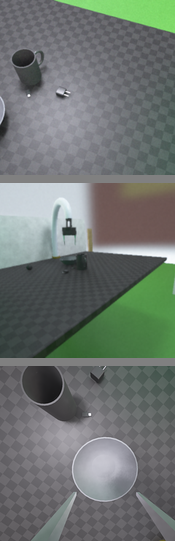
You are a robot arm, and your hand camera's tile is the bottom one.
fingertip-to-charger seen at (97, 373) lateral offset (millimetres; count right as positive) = -13
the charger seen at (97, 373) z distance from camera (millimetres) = 236
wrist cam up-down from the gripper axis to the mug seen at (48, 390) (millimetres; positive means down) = -204
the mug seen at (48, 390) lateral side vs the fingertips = left
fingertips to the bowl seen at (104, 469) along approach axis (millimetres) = 156
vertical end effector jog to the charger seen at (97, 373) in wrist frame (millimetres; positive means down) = -260
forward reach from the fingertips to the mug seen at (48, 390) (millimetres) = 113
